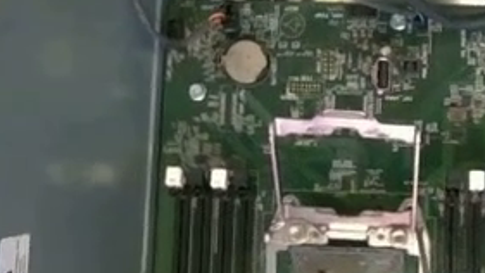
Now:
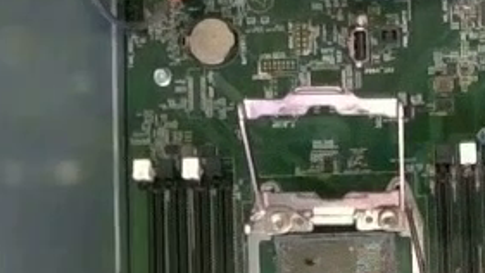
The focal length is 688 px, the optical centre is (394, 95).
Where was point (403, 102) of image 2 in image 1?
[419, 129]
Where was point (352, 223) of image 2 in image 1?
[365, 239]
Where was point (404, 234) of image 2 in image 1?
[413, 252]
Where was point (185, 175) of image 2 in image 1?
[213, 184]
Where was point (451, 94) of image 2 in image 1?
[464, 124]
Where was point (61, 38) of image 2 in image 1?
[112, 52]
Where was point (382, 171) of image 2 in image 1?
[395, 193]
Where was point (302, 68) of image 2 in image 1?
[328, 91]
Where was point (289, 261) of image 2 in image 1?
[303, 271]
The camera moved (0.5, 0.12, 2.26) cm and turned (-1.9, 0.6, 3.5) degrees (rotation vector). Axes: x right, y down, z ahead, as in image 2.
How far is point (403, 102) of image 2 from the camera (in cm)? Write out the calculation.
In image 1: (419, 129)
Lens distortion: small
Without the rotation = (419, 129) rotated by (1.9, -0.6, -3.5) degrees = (413, 105)
Shift in x = 413 - 403 = 10 px
Pixels from centre = 413 - 394 = 19 px
Depth = (focal length · move right - pixels from centre · move ahead) / shift = (688 · 0.5 - 19 · 2.26) / 10 = (344 - 42.94) / 10 = 301.06 / 10 = 30.1 cm
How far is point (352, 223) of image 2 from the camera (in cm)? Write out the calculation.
In image 1: (365, 239)
Lens distortion: small
Without the rotation = (365, 239) rotated by (1.9, -0.6, -3.5) degrees = (366, 217)
Shift in x = 366 - 352 = 14 px
Pixels from centre = 366 - 394 = -28 px
Depth = (focal length · move right - pixels from centre · move ahead) / shift = (688 · 0.5 - (-28) · 2.26) / 14 = (344 - (-63.28)) / 14 = 407.28 / 14 = 29.1 cm
